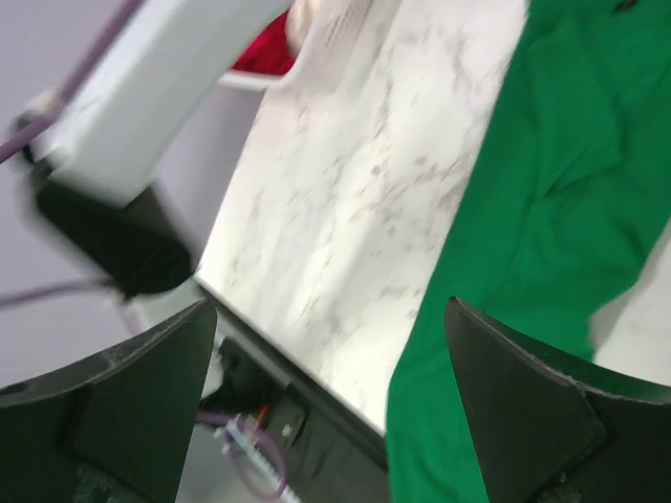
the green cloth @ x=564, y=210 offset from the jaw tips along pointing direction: 19.1 cm.
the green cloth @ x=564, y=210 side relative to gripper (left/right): Right.
